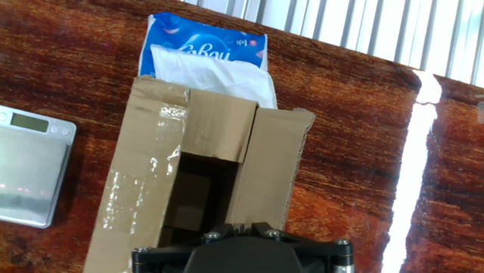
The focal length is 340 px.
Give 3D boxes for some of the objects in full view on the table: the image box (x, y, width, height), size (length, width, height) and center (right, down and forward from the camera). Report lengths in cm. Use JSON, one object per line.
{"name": "blue tissue pack", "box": [138, 12, 129, 65], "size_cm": [14.7, 7.4, 5.1], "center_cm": [-4.8, -11.2, 41.9]}

